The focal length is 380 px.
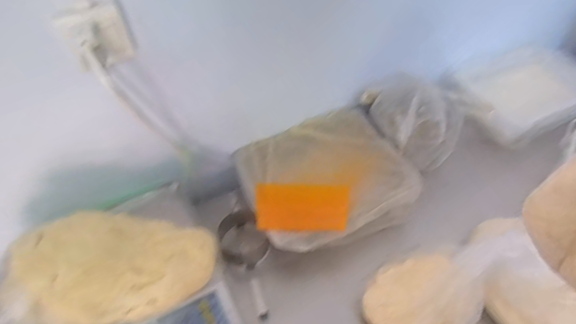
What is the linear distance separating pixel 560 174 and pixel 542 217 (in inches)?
1.72

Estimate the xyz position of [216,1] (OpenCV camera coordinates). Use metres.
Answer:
(-0.194, -0.438, 1.046)

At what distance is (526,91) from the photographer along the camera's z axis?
1016 millimetres

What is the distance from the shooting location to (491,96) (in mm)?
1045

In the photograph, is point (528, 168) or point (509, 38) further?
point (509, 38)

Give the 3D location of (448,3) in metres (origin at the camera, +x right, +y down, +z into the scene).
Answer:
(0.439, -0.434, 1.050)

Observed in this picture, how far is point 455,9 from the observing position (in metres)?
1.05

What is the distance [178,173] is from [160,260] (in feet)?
0.83

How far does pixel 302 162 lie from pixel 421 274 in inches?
12.48

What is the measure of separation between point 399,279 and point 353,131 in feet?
1.10

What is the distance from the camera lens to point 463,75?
1.06 meters

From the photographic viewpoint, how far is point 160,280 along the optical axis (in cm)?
59.0

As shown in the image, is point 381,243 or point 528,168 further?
point 528,168

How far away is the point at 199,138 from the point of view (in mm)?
896

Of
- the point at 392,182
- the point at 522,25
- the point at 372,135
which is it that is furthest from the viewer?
the point at 522,25

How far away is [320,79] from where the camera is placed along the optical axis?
44.56 inches

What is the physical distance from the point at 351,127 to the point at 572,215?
572 millimetres

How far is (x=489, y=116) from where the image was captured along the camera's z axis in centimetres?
89.3

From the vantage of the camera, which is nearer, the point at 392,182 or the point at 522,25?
the point at 392,182

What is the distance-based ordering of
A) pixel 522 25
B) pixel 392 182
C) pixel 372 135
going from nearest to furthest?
pixel 392 182 → pixel 372 135 → pixel 522 25

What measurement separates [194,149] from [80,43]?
1.247 feet

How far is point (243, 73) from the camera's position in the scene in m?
1.07

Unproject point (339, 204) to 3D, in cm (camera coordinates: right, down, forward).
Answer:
(10.0, 8.2, 74.0)
